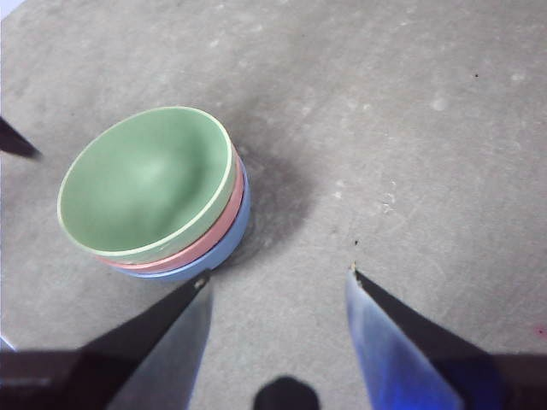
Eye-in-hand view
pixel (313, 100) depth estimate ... 0.463 metres.
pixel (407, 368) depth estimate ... 0.086 metres.
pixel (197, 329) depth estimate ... 0.108 metres.
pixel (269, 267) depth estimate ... 0.375 metres.
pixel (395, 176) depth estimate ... 0.392 metres.
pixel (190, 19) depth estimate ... 0.592 metres.
